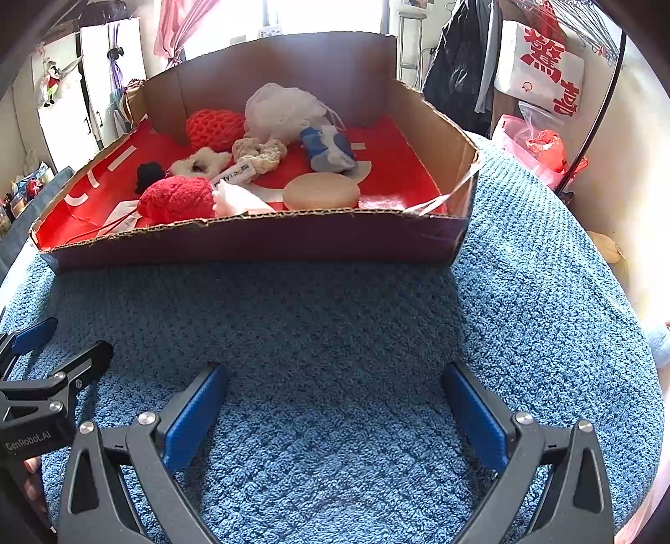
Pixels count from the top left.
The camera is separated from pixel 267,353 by eleven centimetres.
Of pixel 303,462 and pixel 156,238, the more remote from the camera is pixel 156,238.
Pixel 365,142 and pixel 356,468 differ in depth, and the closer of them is pixel 356,468.
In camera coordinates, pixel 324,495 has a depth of seven centimetres.
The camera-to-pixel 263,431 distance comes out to eight centimetres.
